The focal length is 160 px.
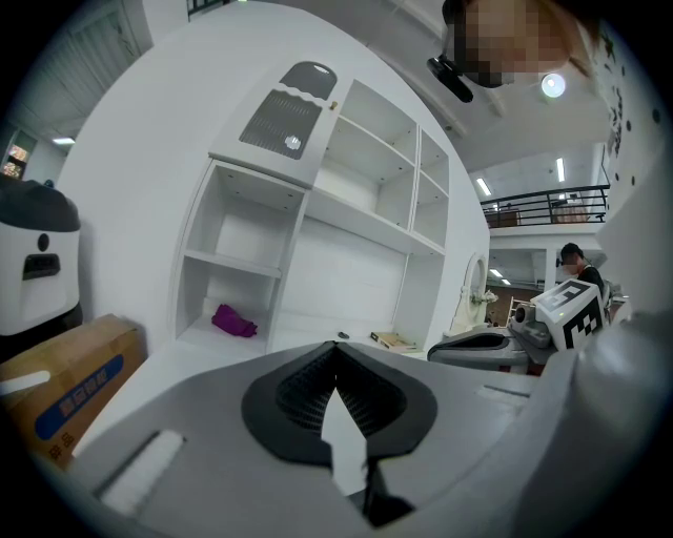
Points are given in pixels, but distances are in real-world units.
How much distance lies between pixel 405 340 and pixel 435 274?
0.383 meters

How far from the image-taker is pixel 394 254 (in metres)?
0.862

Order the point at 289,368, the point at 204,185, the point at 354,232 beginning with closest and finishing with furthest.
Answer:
the point at 289,368 → the point at 204,185 → the point at 354,232

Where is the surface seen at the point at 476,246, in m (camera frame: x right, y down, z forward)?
(1.568, -0.220, 1.409)

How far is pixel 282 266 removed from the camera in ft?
1.400

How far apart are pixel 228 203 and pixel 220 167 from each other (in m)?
0.217

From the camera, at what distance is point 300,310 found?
665 mm

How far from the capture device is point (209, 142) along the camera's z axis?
44.9cm

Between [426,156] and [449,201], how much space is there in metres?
0.343

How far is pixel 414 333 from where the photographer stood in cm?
73.3

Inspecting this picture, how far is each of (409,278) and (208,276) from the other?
0.961 metres

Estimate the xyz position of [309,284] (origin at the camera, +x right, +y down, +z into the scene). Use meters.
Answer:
(-0.110, 0.078, 0.676)

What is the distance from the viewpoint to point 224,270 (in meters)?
0.534

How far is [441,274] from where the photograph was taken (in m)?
0.689

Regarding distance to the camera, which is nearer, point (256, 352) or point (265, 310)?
point (256, 352)

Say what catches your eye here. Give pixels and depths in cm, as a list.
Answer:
- purple cloth (232,321): 46.4 cm

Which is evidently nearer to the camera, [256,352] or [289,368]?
[289,368]

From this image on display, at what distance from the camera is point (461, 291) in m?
1.265
